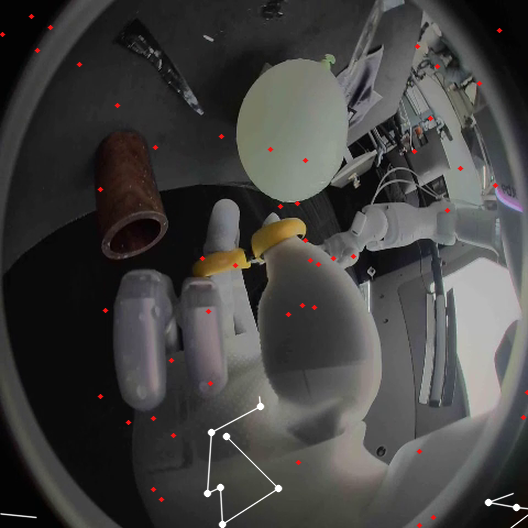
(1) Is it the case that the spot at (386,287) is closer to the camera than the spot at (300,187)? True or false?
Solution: False
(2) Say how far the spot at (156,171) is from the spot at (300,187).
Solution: Around 0.229 m
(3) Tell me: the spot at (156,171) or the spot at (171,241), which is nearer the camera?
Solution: The spot at (156,171)
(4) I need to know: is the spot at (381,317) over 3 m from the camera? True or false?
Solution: False
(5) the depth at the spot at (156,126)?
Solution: Around 0.136 m
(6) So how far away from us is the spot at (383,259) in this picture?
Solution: Around 2.212 m
